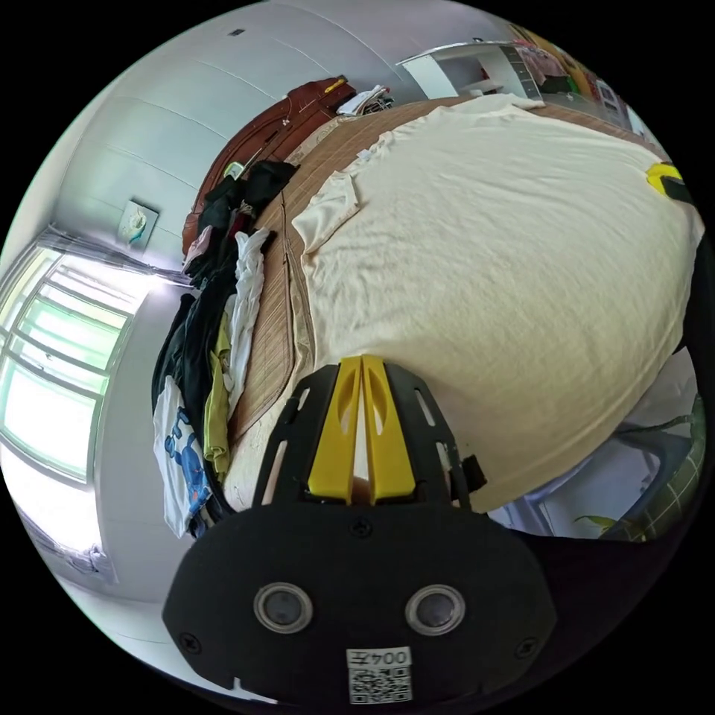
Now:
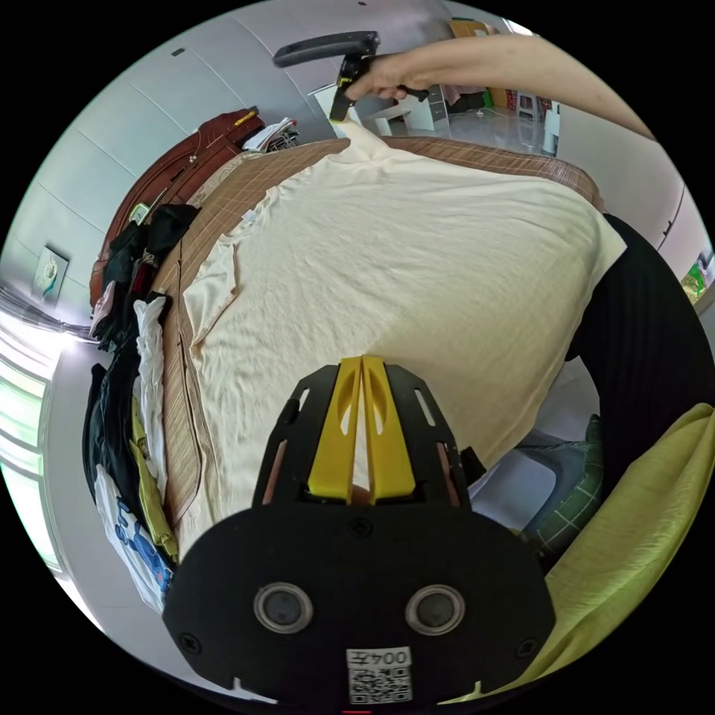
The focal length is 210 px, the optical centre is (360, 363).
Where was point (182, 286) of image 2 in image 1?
[289, 219]
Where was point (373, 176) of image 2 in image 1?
[495, 122]
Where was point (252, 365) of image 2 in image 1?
[381, 258]
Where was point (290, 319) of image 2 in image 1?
[430, 216]
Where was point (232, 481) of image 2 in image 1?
hidden
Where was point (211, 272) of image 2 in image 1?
[325, 199]
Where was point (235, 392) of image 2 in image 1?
[356, 285]
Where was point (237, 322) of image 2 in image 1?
[361, 228]
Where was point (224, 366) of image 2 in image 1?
[342, 266]
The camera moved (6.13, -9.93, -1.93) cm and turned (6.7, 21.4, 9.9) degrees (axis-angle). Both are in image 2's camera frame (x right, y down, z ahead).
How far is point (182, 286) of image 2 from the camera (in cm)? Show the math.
Match in image 1: (289, 219)
Lens distortion: too large to triangulate
Estimated depth ≈ 51.6 cm
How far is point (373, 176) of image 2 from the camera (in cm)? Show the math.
Match in image 1: (495, 122)
Lens distortion: too large to triangulate
Estimated depth ≈ 30.1 cm
